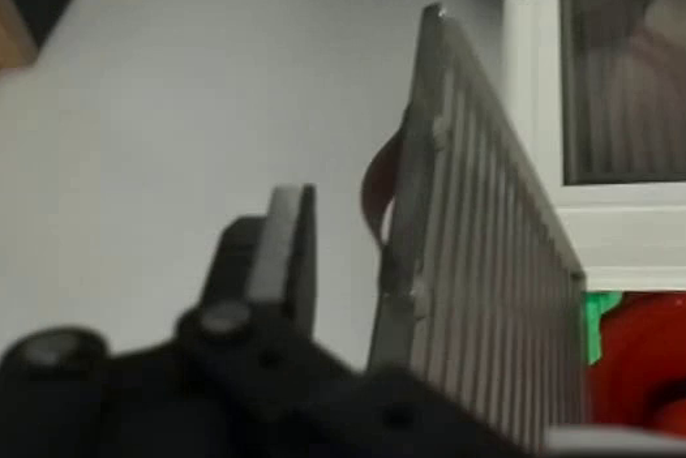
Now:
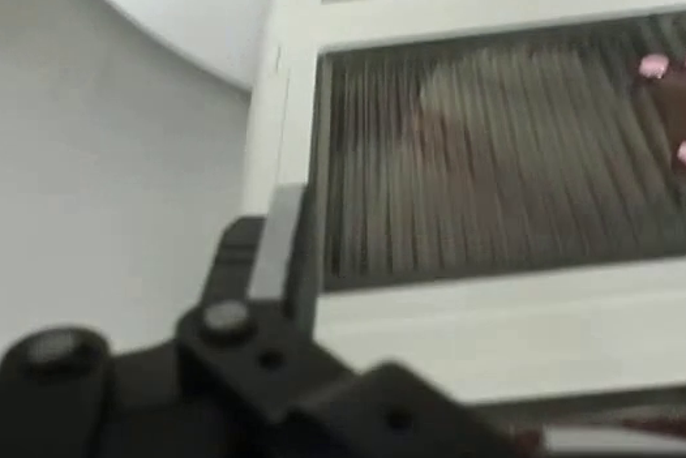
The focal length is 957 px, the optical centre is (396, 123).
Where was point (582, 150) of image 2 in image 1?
out of view
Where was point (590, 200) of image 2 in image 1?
out of view
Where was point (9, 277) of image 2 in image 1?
[265, 140]
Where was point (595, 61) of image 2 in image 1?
out of view
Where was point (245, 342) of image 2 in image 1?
on the gripper
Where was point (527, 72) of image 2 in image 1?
out of view
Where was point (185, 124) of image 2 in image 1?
[404, 12]
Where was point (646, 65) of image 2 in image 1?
out of view
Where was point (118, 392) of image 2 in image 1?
on the gripper
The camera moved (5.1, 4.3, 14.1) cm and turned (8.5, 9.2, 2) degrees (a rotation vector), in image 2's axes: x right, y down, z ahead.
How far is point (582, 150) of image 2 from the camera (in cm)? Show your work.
Same point in image 1: out of view, so can't triangulate
Depth ~ 47.7 cm
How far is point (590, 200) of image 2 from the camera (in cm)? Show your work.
Same point in image 1: out of view, so can't triangulate
Depth ~ 44.9 cm
